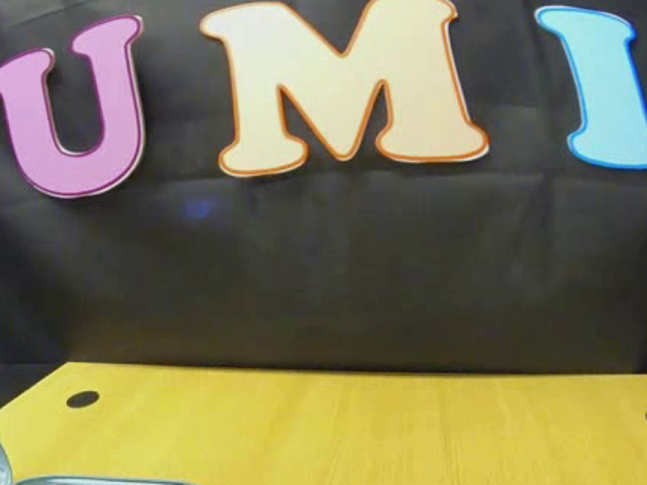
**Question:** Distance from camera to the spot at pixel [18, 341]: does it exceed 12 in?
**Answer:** yes

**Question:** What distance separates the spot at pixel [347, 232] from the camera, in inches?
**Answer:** ~27 in

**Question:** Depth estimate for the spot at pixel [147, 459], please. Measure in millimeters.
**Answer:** ~489 mm

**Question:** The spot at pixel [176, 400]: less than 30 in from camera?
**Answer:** yes

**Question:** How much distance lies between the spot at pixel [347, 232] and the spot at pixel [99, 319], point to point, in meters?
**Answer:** ~0.43 m

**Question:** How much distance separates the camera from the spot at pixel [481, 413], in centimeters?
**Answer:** ~58 cm

